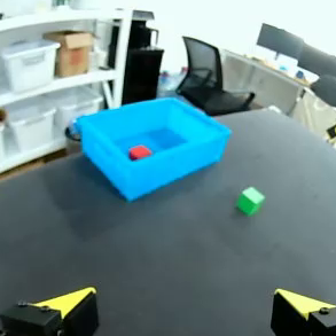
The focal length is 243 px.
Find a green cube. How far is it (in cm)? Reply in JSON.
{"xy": [251, 200], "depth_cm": 37.3}
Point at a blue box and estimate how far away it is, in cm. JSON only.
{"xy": [163, 166], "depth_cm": 36.1}
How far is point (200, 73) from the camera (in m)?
1.598
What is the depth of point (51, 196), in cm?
32.9
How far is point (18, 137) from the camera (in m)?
1.124
